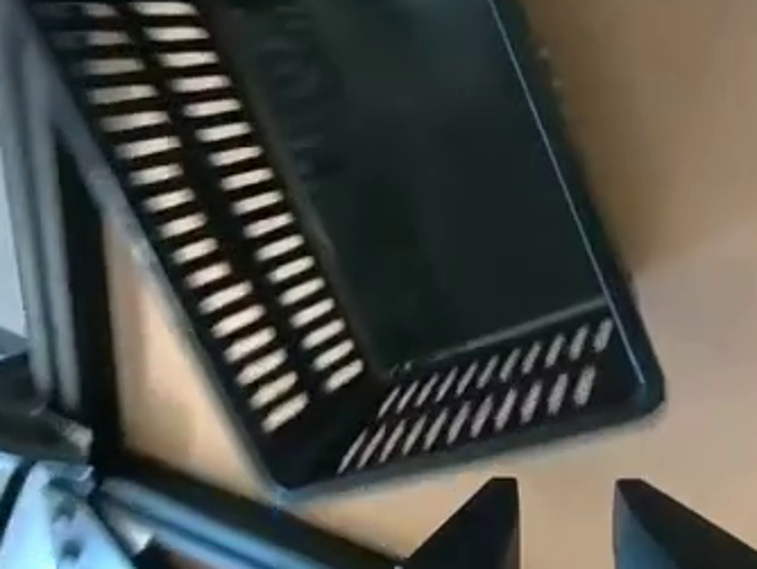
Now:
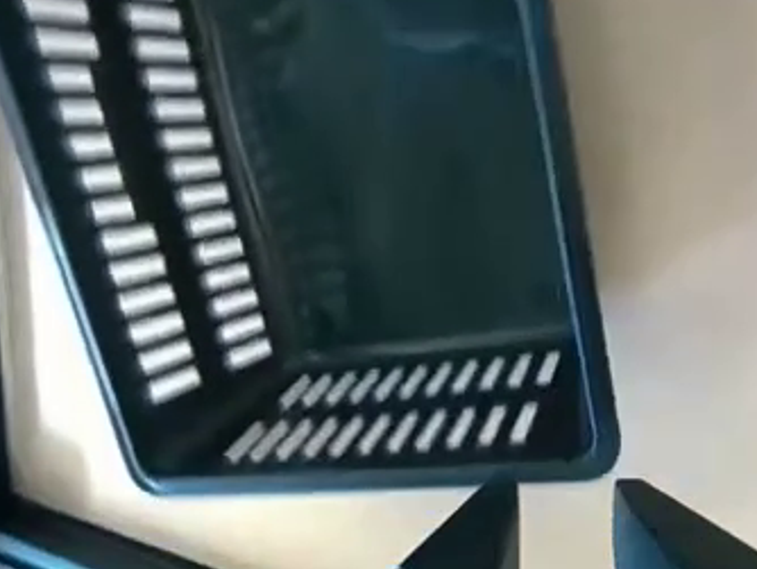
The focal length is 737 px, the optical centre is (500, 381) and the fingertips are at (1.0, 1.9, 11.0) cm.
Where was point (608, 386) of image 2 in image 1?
[649, 348]
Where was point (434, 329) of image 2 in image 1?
[500, 322]
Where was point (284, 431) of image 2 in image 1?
[384, 434]
